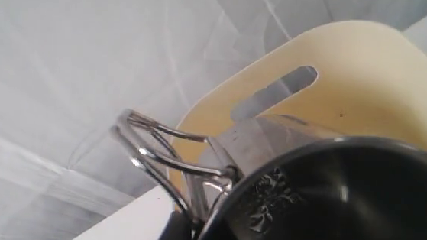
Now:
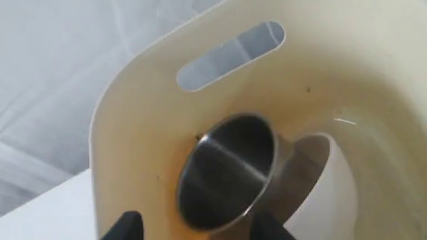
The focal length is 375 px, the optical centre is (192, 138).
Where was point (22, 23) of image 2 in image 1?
[96, 74]
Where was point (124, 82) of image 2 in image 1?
[191, 120]
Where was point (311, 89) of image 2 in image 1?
[344, 114]
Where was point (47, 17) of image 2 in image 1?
[116, 68]
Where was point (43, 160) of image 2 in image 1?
[110, 185]
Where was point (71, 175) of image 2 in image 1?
[133, 197]
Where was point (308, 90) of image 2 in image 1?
[342, 115]
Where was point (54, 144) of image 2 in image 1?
[119, 171]
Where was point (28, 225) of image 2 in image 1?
out of view
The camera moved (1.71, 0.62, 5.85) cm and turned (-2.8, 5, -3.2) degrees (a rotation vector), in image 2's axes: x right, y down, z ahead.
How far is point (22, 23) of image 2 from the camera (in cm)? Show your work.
Match in image 1: (96, 74)
Lens distortion: small
Corrected for the turn = (96, 74) rotated by (2.8, -5, 3.2) degrees = (64, 47)
Shift in x = 64 − 22 = 42 px
Pixels from centre = 64 − 192 = -128 px
Depth = (focal length × move right − pixels from centre × move ahead) / shift = (375 × 1.71 − (-128) × 5.85) / 42 = (641.25 − (-748.8)) / 42 = 1390.05 / 42 = 33.1 cm
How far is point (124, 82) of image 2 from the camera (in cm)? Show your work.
Match in image 1: (191, 120)
Lens distortion: small
Corrected for the turn = (191, 120) rotated by (2.8, -5, 3.2) degrees = (160, 101)
Shift in x = 160 − 124 = 36 px
Pixels from centre = 160 − 192 = -32 px
Depth = (focal length × move right − pixels from centre × move ahead) / shift = (375 × 1.71 − (-32) × 5.85) / 36 = (641.25 − (-187.2)) / 36 = 828.45 / 36 = 23.0 cm
